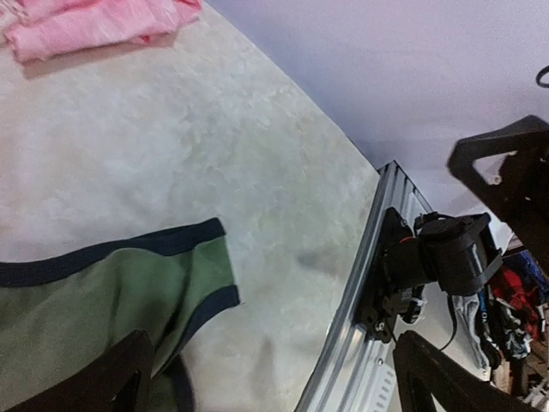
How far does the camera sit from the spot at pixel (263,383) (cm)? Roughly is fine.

22 cm

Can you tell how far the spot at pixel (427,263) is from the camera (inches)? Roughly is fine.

12 in

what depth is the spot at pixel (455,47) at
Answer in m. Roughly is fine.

0.32 m

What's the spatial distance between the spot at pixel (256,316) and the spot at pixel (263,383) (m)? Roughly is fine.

0.06 m

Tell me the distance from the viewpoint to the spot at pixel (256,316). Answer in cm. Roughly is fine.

24 cm

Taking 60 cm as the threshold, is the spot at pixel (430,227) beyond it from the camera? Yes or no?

No

